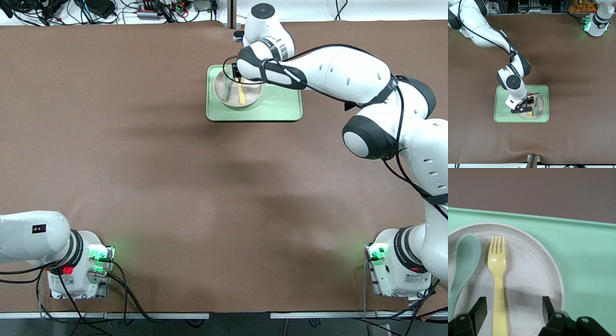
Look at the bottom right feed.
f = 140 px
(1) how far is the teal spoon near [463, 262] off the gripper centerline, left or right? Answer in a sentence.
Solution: Laterally, the teal spoon near [463, 262] lies away from the gripper tips by 7.3 cm left.
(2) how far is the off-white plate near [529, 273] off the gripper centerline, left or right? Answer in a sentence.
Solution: Laterally, the off-white plate near [529, 273] lies away from the gripper tips by 2.0 cm right.
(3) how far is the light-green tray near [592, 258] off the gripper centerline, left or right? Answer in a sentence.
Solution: Laterally, the light-green tray near [592, 258] lies away from the gripper tips by 11.2 cm right.
